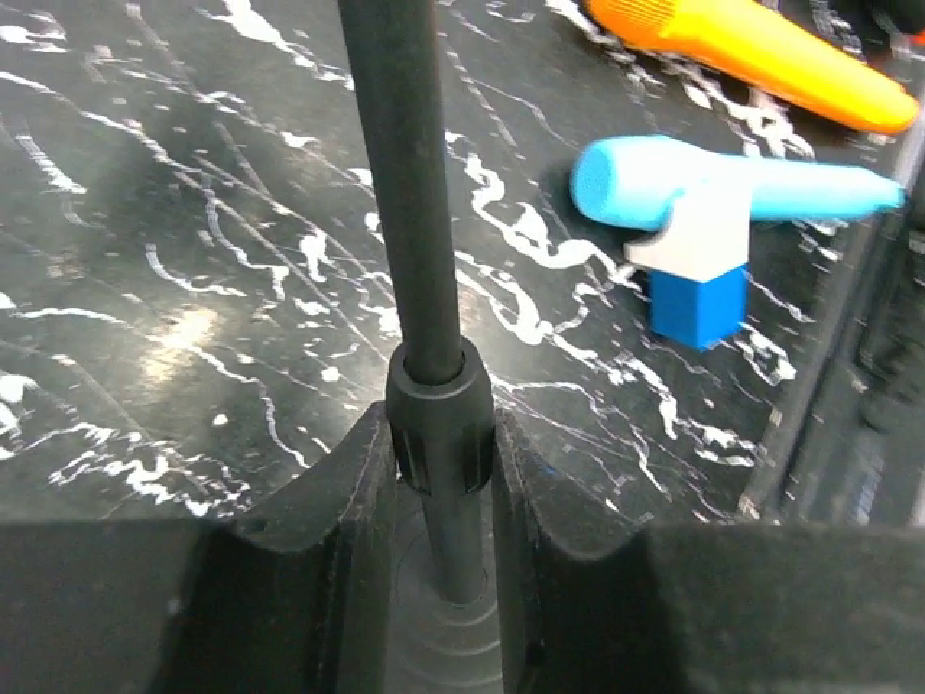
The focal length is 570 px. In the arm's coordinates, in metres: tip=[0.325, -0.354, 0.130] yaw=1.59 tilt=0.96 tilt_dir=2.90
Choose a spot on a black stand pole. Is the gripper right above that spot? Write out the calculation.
Black stand pole: pixel (438, 391)
Spot straight below the gripper: (444, 420)
Offset right in the picture ≈ -0.014 m
Offset up in the picture ≈ 0.008 m
Picture right, in the arm's axes = (cos(yaw), sin(yaw)) = (cos(1.59), sin(1.59)) = (-0.019, 1.000)
Picture up, in the arm's axes = (-sin(yaw), cos(yaw)) = (-1.000, -0.019)
Move = offset right * picture right + offset up * picture up = -0.014 * (-0.019, 1.000) + 0.008 * (-1.000, -0.019) = (-0.008, -0.014) m
Goal = tip + move = (0.325, -0.354) + (-0.008, -0.014) = (0.317, -0.368) m
Length of the move = sqrt((-0.008)^2 + (-0.014)^2) = 0.016 m
Lined up (within 0.02 m)? 0.016 < 0.02, so yes
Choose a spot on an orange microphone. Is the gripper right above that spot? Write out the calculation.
Orange microphone: pixel (740, 36)
Spot straight below the gripper: (444, 420)
Offset right in the picture ≈ 0.188 m
Offset up in the picture ≈ 0.188 m
Picture right, in the arm's axes = (cos(yaw), sin(yaw)) = (cos(1.59), sin(1.59)) = (-0.019, 1.000)
Picture up, in the arm's axes = (-sin(yaw), cos(yaw)) = (-1.000, -0.019)
Move = offset right * picture right + offset up * picture up = 0.188 * (-0.019, 1.000) + 0.188 * (-1.000, -0.019) = (-0.192, 0.184) m
Goal = tip + move = (0.325, -0.354) + (-0.192, 0.184) = (0.133, -0.170) m
Length of the move = sqrt((-0.192)^2 + 0.184^2) = 0.266 m
Lined up (within 0.02 m)? 0.266 >= 0.02, so no
